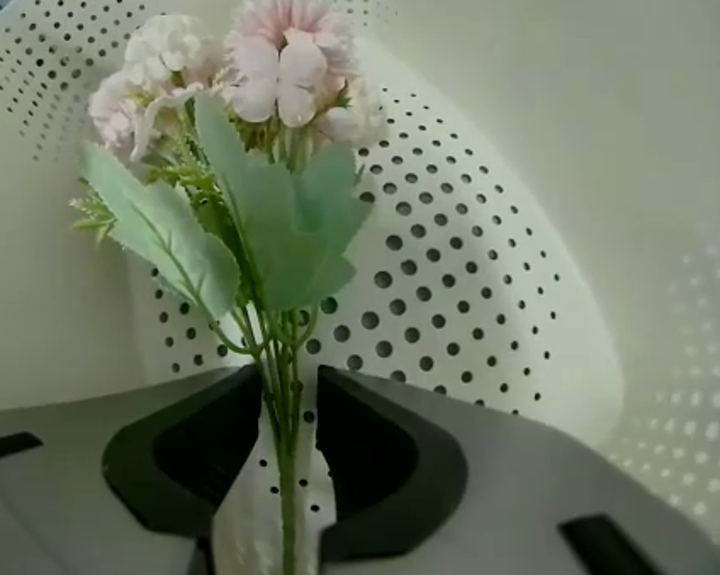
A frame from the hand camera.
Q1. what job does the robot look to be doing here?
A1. It seems to be handling a bunch of artificial flowers in or around a perforated white container.

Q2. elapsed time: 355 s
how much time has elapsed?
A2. 355 s

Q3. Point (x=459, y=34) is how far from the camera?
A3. Its depth is about 10.4 centimeters.

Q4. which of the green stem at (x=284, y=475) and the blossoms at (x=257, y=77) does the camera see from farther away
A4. The green stem is deeper.

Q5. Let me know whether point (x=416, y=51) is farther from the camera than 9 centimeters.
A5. yes

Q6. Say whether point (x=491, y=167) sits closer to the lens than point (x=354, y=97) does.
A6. no

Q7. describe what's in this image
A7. A bunch of pale pink and white flowers with green leaves stands between dark gripper parts, in front of a white surface full of round holes.

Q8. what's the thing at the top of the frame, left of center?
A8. pale pink and white flowers

